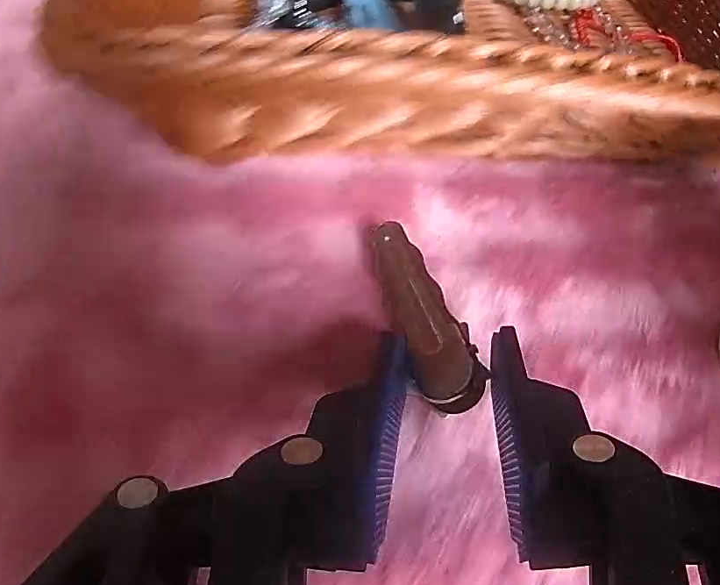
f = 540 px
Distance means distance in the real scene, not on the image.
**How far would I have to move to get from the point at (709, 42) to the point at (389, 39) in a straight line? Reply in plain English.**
They're about 7.9 inches apart.

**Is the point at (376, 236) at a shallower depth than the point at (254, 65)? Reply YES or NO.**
NO

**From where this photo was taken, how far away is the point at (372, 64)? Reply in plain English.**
4.2 inches, roughly.

